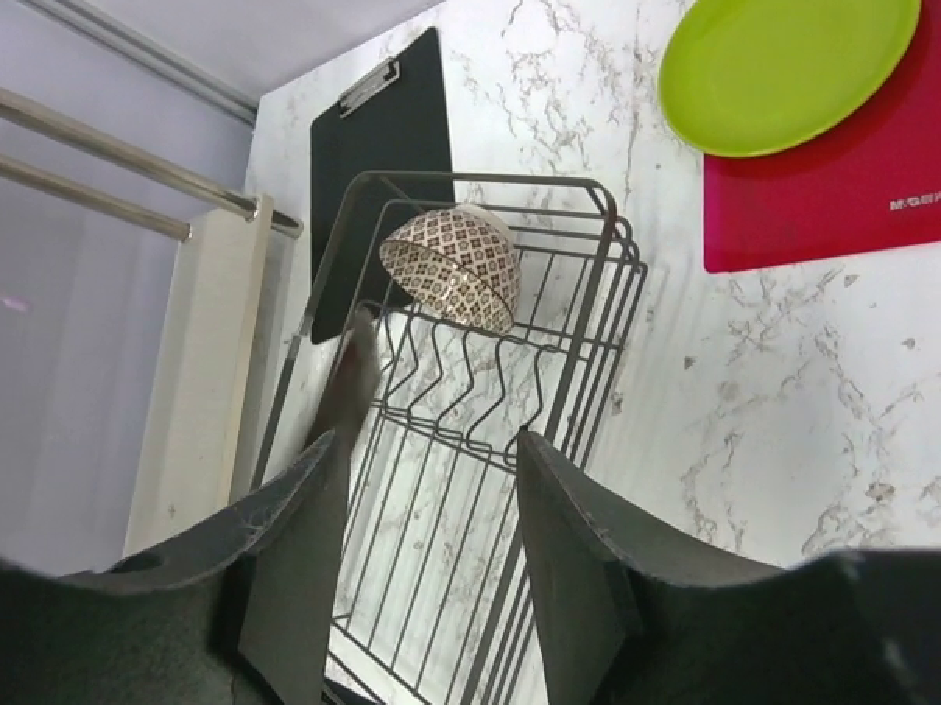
The horizontal direction the bowl located at (451,257) must move in the image to reach the lime-green plate located at (770,63) is right.
the on-screen vertical direction for getting the bowl located at (451,257) to the lime-green plate located at (770,63) is up
